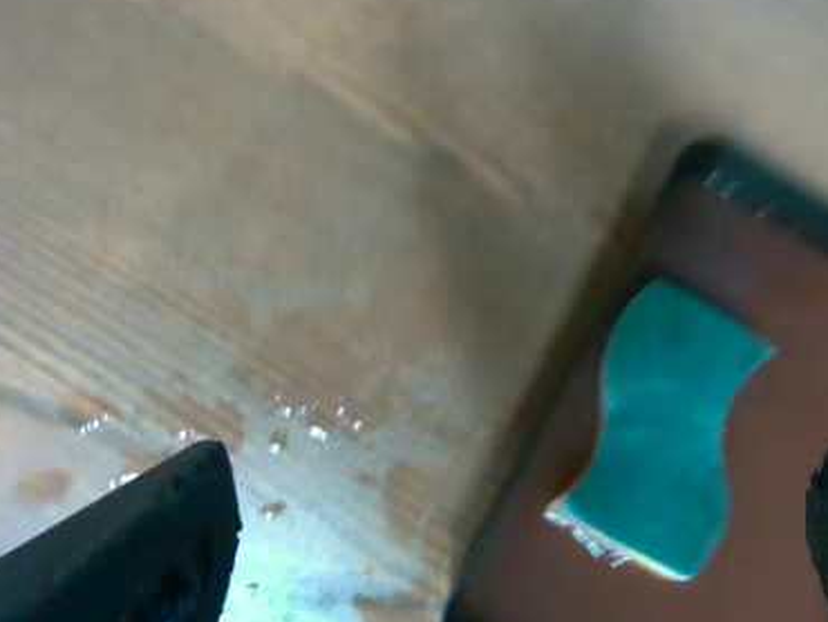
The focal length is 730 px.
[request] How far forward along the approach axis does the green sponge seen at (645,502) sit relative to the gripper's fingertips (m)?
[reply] 0.161 m
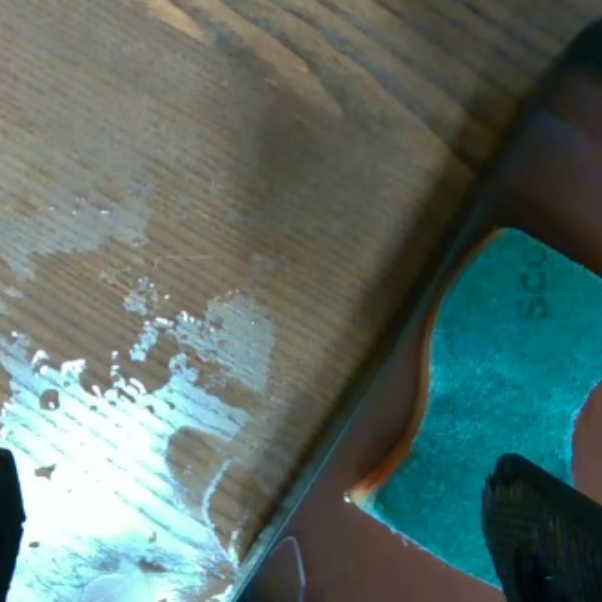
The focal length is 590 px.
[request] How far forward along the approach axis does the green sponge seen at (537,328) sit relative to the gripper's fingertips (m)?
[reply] 0.106 m
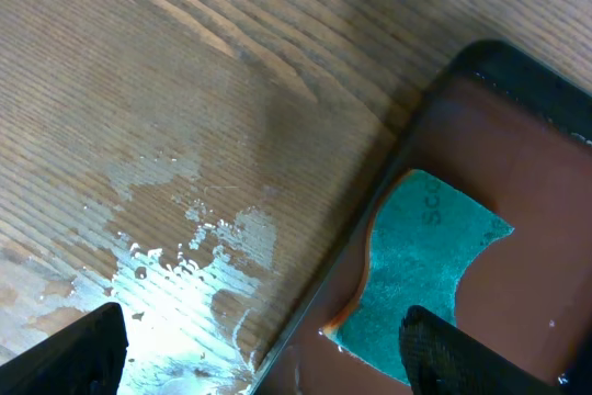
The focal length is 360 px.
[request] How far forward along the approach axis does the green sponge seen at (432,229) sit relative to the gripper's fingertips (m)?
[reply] 0.106 m
